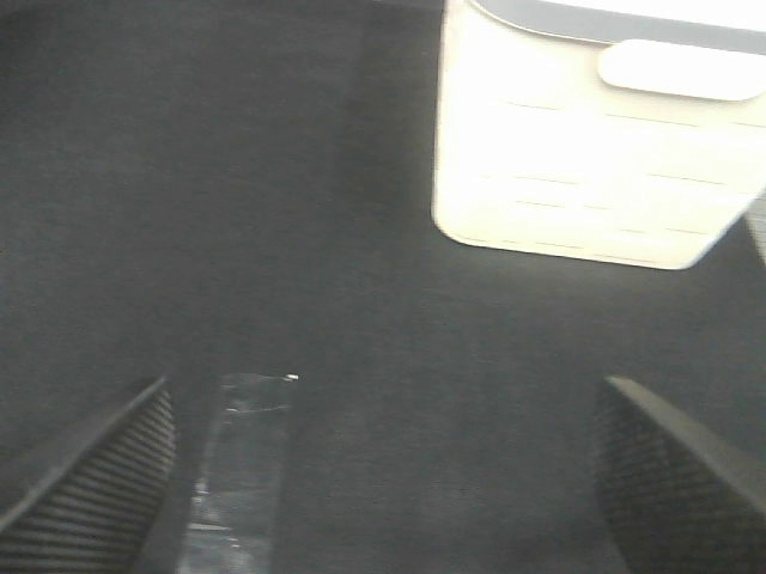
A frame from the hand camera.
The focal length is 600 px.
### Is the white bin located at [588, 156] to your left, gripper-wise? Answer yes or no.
No

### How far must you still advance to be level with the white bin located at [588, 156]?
27.4 centimetres

